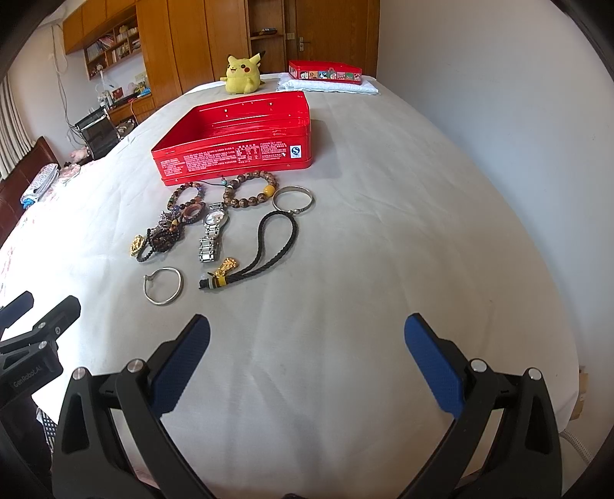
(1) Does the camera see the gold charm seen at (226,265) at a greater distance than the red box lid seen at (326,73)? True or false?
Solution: False
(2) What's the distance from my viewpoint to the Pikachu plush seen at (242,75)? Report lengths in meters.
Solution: Somewhere near 0.609 m.
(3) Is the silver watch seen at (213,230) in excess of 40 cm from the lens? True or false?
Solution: False
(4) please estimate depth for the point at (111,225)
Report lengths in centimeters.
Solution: The depth is 27.2 cm.
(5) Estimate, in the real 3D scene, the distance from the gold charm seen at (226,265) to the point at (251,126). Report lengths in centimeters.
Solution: It's about 37.0 cm.
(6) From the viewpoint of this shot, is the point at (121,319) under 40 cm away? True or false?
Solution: True
